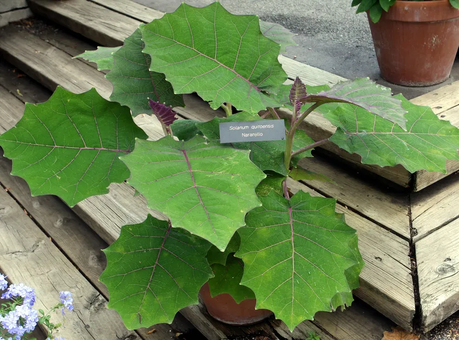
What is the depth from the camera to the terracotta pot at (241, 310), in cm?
130.5
